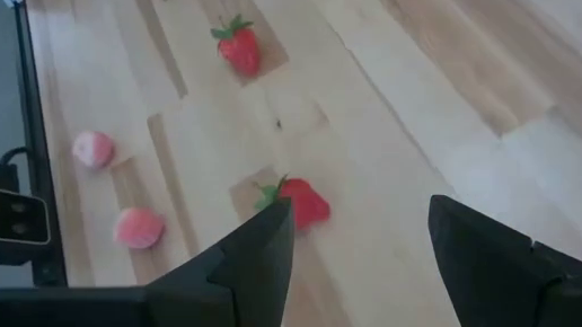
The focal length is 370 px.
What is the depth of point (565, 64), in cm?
24.3
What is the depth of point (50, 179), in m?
0.32
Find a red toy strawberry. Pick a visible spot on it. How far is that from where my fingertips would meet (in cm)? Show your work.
Where the fingertips would meet: at (365, 209), depth ≈ 10.9 cm
Red toy strawberry: at (238, 46), depth ≈ 28.9 cm
Ahead = object depth − fingertip depth = 28.9 − 10.9 = 18.0 cm
Right of the fingertips ≈ -8.3 cm
Down from the fingertips ≈ -9.8 cm
Total distance = √(ahead² + right² + down²) = √(18.0² + (-8.3)² + (-9.8)²) = 22.1 cm
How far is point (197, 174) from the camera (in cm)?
28.2
